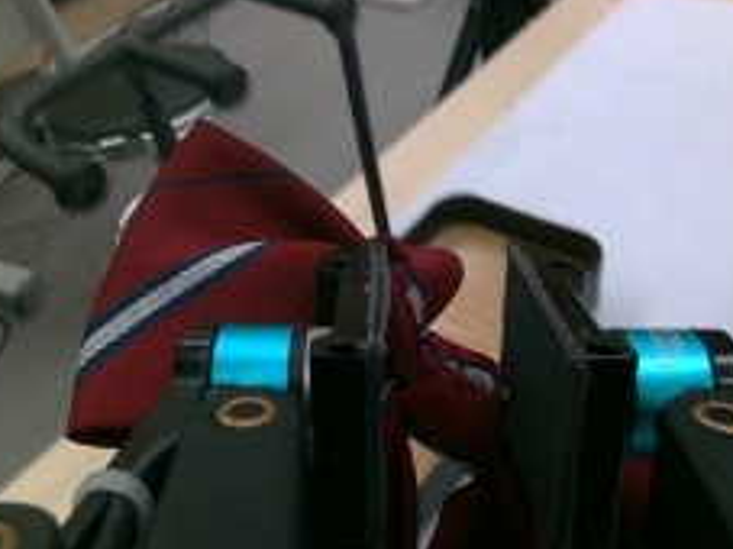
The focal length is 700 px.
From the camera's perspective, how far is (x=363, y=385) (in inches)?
2.92

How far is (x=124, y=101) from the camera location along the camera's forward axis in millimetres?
1120

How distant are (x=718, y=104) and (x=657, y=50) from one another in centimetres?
8.2

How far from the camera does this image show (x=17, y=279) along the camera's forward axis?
1.49 m

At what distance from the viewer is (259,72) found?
204.9 cm

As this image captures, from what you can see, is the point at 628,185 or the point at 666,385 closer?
the point at 666,385

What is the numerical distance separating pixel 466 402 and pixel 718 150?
37.4 cm

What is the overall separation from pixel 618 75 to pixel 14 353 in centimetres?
131.7

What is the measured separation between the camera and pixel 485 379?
0.11 meters

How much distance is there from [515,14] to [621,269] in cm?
122.1

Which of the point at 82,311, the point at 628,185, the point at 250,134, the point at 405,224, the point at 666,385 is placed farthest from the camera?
the point at 250,134

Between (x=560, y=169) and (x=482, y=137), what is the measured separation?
6.3cm

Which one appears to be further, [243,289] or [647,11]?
[647,11]

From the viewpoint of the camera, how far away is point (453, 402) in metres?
0.10

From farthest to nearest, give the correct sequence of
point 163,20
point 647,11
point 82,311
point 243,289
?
1. point 82,311
2. point 647,11
3. point 163,20
4. point 243,289

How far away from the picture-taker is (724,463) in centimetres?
6.1

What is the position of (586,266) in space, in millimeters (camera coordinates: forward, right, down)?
(336, 106, -4)

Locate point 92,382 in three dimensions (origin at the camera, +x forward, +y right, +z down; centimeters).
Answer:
(10.7, -4.2, 1.6)

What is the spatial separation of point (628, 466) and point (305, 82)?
1.97 m

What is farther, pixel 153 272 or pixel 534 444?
pixel 153 272

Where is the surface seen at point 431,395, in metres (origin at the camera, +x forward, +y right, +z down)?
(0.105, 0.010, 0.018)

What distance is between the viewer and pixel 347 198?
0.48m

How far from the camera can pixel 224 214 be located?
0.433ft
